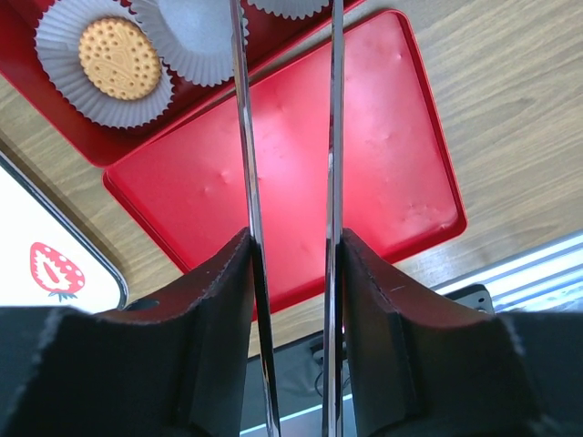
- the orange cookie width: 47 mm
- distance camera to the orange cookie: 230 mm
